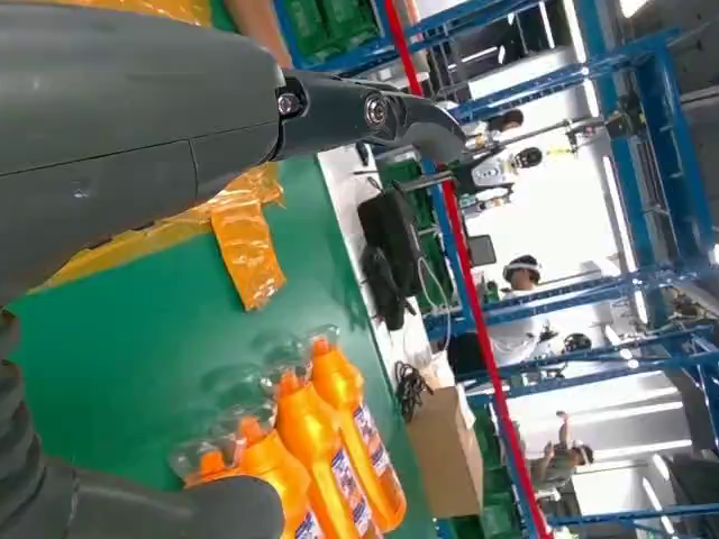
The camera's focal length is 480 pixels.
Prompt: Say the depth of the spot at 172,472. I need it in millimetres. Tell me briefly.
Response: Somewhere near 381 millimetres.

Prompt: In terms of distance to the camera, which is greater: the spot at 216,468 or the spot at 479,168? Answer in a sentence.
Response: The spot at 479,168 is the more distant one.

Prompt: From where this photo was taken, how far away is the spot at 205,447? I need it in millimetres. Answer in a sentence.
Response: It's roughly 403 millimetres from the lens.

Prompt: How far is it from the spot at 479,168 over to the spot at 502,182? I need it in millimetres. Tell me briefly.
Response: Around 217 millimetres.

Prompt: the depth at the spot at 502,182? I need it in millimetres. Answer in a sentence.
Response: That's 3864 millimetres.

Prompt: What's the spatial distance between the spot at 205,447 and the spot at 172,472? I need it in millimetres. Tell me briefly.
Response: ~32 millimetres

